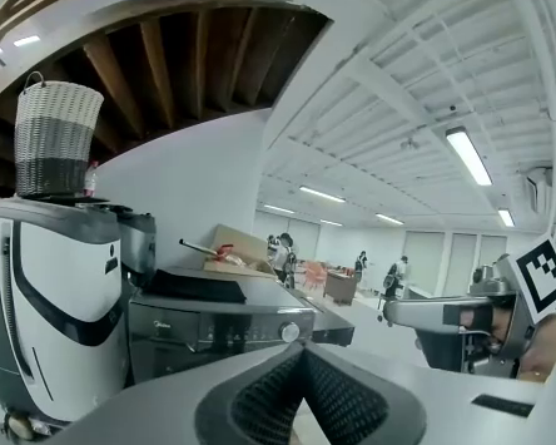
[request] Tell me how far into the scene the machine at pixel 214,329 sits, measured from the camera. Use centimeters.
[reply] 48.4 centimeters.
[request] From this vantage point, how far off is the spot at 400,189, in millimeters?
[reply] 3583 millimeters.
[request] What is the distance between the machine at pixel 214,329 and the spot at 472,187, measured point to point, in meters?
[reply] 3.694 meters.
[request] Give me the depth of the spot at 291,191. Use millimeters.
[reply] 4924 millimeters.
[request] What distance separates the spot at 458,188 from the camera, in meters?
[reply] 2.544 meters.
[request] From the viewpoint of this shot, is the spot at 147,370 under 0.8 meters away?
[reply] Yes.
